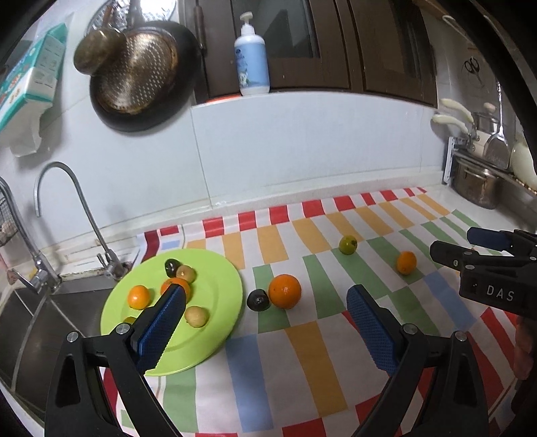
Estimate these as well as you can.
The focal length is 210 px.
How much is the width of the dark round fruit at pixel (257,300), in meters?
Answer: 0.027
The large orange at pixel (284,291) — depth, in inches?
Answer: 8.8
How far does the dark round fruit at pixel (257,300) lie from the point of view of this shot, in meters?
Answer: 0.229
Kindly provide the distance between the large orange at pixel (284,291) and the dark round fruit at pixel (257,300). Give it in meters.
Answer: 0.034
